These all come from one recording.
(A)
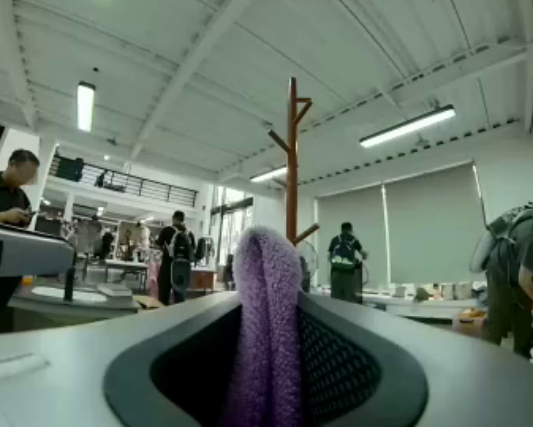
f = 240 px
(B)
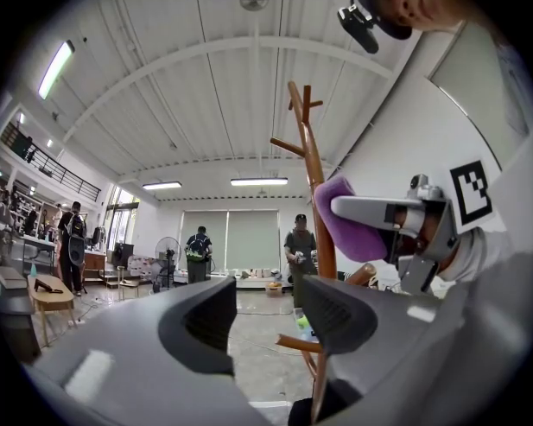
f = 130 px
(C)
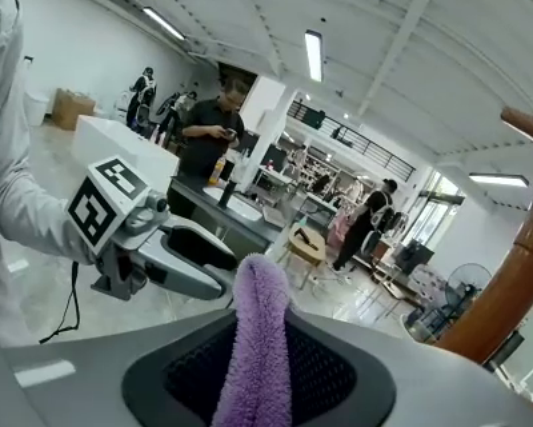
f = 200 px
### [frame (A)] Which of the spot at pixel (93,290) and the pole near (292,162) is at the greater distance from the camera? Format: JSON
{"answer": "spot at pixel (93,290)"}

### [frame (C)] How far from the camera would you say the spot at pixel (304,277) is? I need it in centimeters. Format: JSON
{"answer_cm": 252}

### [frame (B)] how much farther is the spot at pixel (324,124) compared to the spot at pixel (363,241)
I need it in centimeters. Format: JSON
{"answer_cm": 149}

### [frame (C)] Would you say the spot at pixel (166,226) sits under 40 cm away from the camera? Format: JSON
{"answer": true}

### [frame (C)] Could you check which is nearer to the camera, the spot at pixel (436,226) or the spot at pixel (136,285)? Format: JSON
{"answer": "spot at pixel (136,285)"}

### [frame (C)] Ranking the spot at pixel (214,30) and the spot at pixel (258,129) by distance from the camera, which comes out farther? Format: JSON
{"answer": "spot at pixel (258,129)"}

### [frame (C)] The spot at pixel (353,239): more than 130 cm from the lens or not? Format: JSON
{"answer": true}

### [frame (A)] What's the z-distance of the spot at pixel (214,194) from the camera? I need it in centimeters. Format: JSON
{"answer_cm": 550}

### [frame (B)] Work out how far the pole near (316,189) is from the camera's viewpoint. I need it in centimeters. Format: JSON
{"answer_cm": 17}

